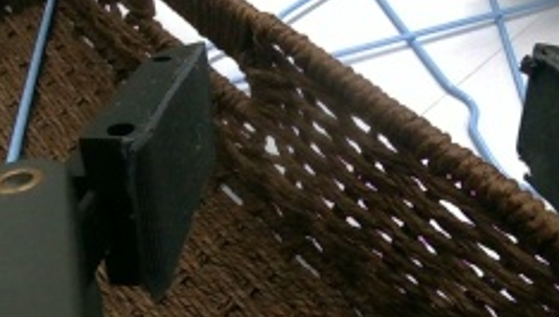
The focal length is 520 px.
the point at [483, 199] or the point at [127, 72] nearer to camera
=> the point at [483, 199]
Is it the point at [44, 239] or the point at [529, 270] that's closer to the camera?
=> the point at [44, 239]
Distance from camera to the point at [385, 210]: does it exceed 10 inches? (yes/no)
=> no
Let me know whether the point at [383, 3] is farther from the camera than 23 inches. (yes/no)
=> no
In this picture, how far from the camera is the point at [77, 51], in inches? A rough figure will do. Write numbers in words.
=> thirteen inches
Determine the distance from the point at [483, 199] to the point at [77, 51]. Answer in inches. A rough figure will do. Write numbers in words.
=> eleven inches
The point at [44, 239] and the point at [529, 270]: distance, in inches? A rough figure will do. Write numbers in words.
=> five inches
